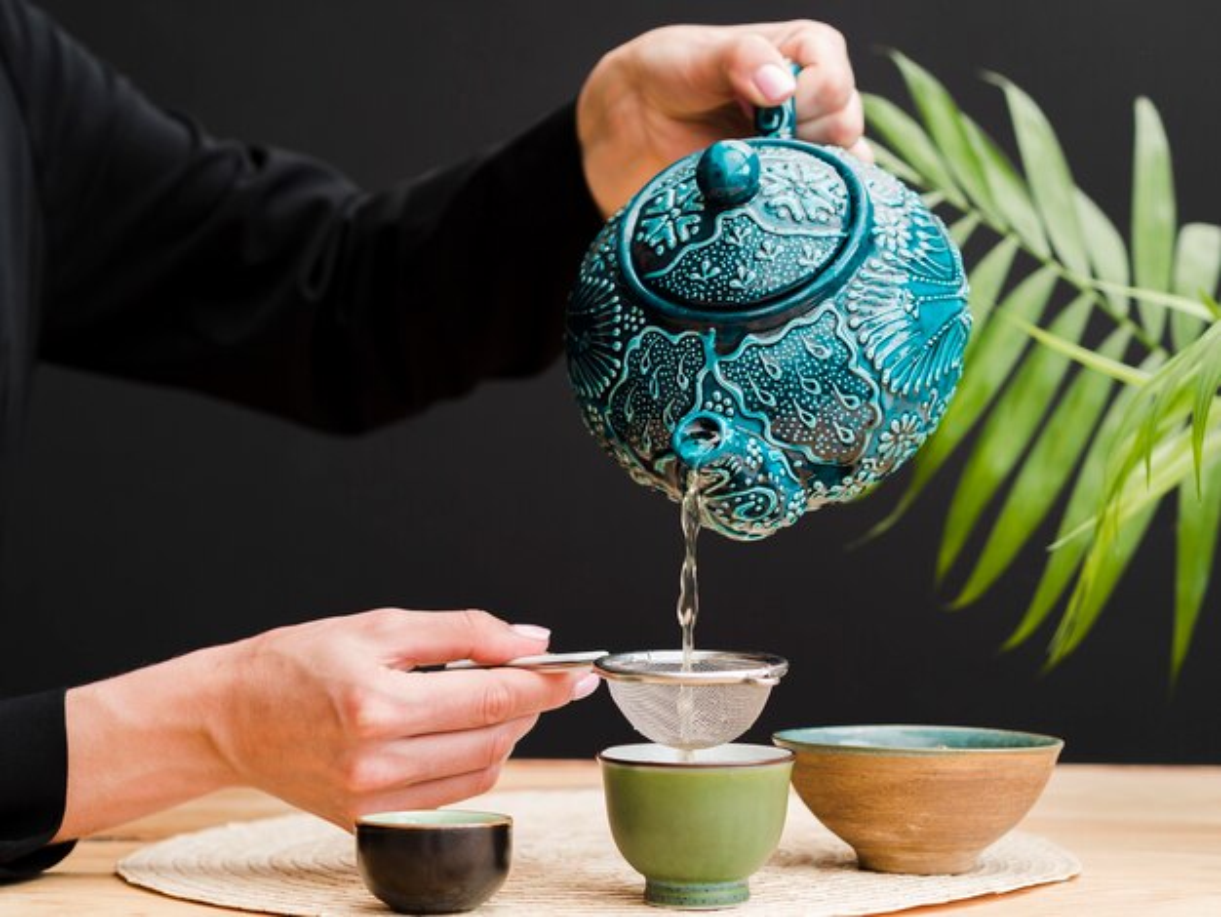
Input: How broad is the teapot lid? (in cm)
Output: 10.1
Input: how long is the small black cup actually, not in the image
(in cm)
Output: 6.1
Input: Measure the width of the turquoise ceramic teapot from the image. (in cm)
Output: 16.0
